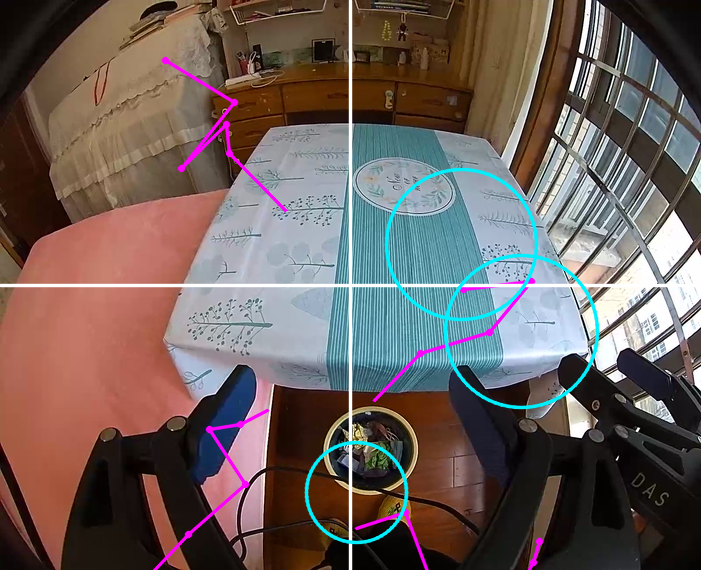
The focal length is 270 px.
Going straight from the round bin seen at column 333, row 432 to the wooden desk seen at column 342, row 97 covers 122.7 centimeters.
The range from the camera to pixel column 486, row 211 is 45.2 centimeters.
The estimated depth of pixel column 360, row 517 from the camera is 67.3 centimeters.
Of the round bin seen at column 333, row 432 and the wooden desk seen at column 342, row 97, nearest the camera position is the round bin.
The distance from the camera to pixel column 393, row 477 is 59.6 centimeters.
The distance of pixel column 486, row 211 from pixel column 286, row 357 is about 43.6 centimeters.
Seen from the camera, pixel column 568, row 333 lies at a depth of 31.6 centimeters.
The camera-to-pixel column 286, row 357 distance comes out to 31.4 centimeters.
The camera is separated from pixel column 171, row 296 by 50.8 centimeters.
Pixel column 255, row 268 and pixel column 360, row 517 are 84.3 centimeters apart.
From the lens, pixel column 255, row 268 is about 38.1 centimeters away.
